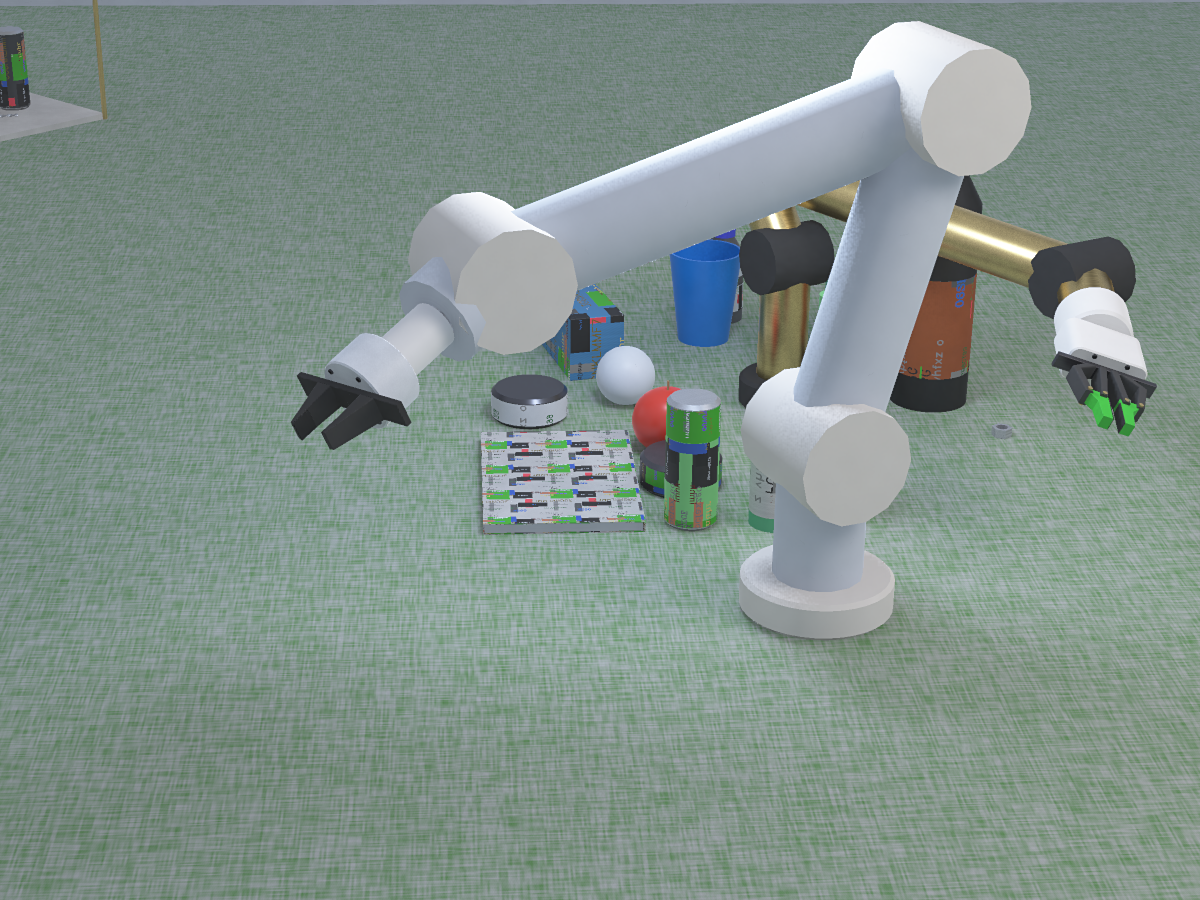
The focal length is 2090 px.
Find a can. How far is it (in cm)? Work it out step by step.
Position in the image: (692, 459)
Edge pixels: (690, 530), (694, 388)
Apparent span = sqrt((694 - 690)^2 + (530 - 388)^2) = 142 px
True span ≈ 14.1 cm
Distance from the camera = focal length * true span / apparent span = 2090 * 14.1 / 142 = 207.5 cm
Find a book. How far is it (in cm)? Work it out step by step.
Position in the image: (559, 483)
Edge pixels: (482, 483), (637, 480)
Apparent span = sqrt((637 - 482)^2 + (483 - 480)^2) = 155 px
True span ≈ 15.9 cm
Distance from the camera = focal length * true span / apparent span = 2090 * 15.9 / 155 = 214.4 cm
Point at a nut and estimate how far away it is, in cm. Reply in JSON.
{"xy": [1001, 431], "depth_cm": 228.5}
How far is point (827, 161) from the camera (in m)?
1.731
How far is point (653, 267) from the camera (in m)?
2.827
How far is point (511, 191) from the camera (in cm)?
315.8
